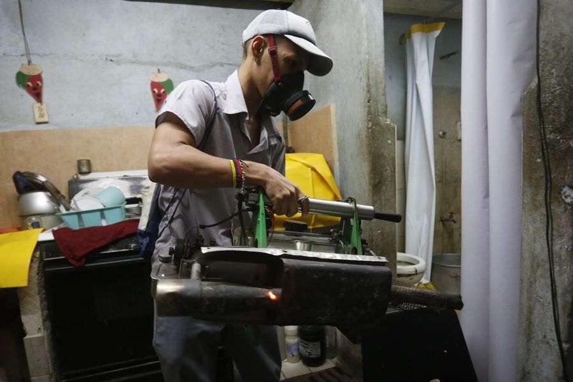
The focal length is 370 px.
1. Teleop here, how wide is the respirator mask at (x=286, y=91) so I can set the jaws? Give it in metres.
approximately 0.130 metres
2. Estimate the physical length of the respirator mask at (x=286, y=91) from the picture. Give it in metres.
approximately 0.258 metres
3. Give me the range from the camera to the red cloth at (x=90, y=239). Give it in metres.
approximately 1.425 metres
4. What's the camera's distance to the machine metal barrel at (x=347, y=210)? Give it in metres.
approximately 0.919 metres
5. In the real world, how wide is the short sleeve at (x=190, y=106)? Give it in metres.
approximately 0.163 metres
